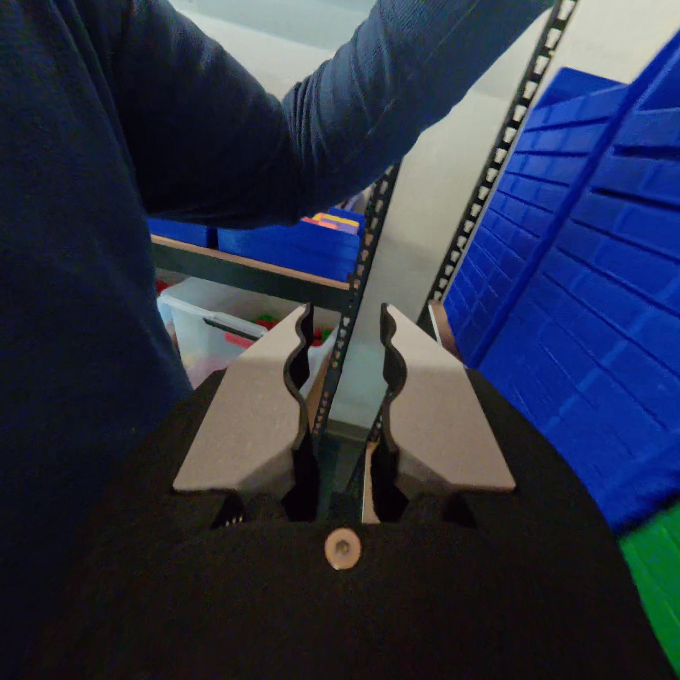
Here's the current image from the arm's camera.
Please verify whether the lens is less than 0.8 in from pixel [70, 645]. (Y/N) N.
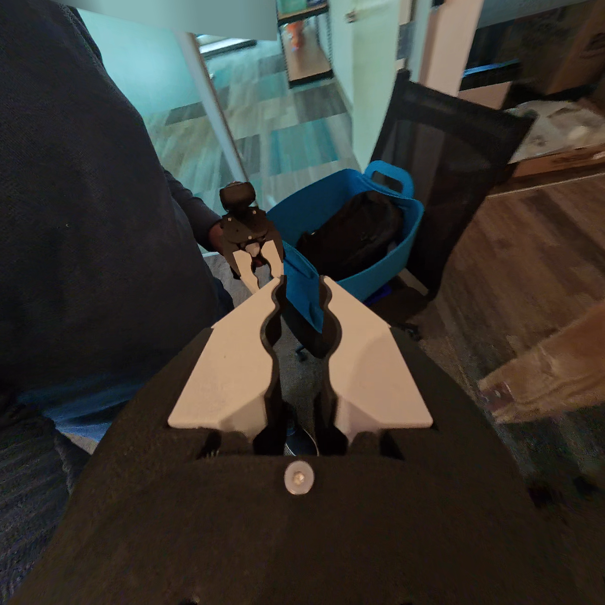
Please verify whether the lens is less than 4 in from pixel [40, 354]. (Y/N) N.
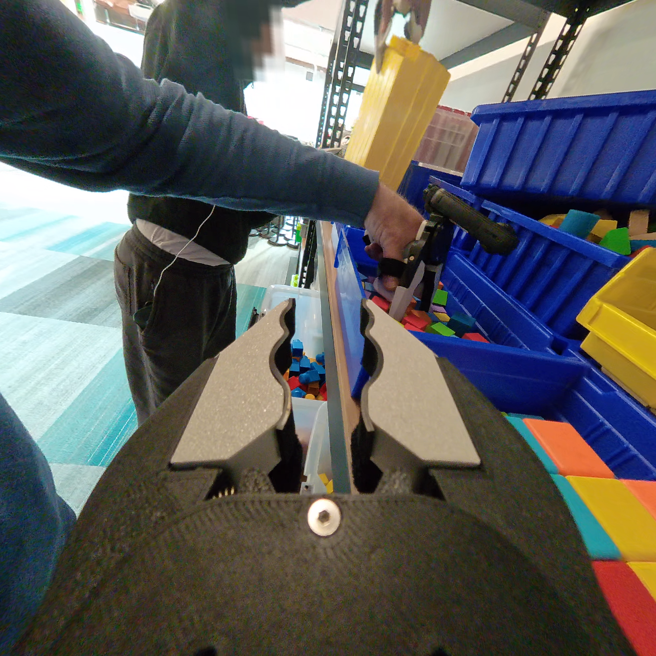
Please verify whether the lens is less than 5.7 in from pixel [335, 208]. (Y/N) N.
